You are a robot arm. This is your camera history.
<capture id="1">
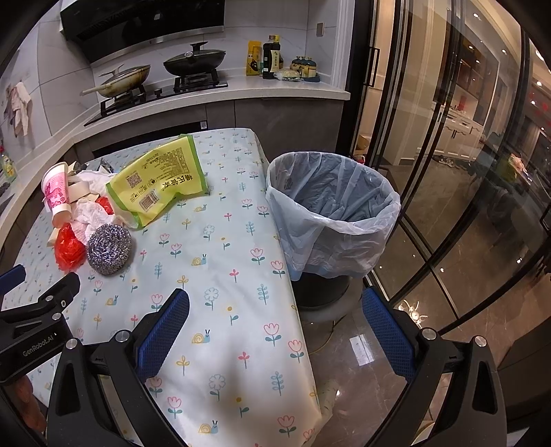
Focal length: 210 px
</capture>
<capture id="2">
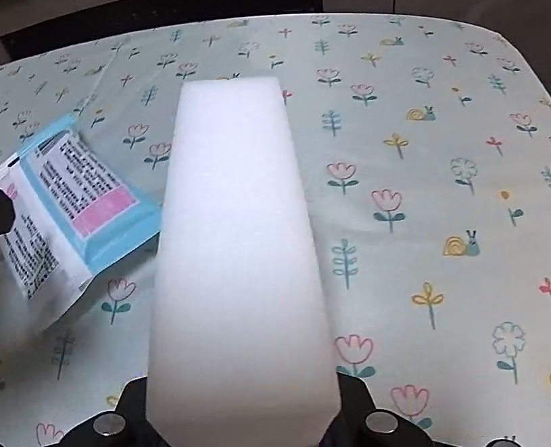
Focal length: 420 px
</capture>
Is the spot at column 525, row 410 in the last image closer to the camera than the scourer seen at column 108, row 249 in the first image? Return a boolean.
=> true
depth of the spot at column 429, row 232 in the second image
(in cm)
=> 18.9
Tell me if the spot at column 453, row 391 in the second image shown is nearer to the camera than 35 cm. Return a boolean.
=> true
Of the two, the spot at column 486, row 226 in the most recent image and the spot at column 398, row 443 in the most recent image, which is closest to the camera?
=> spot at column 398, row 443 in the most recent image
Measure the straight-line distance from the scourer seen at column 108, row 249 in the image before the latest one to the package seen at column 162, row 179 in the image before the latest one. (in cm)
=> 13.3
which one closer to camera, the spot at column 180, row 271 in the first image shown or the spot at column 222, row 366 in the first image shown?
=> spot at column 222, row 366 in the first image shown
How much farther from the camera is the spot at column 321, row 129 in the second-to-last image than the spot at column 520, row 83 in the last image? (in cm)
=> 66.6
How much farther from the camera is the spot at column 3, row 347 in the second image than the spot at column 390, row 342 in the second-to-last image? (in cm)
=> 9.8
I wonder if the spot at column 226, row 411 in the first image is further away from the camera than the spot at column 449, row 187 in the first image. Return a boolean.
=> false
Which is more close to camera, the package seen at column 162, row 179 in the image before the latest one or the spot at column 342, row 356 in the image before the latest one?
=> package seen at column 162, row 179 in the image before the latest one
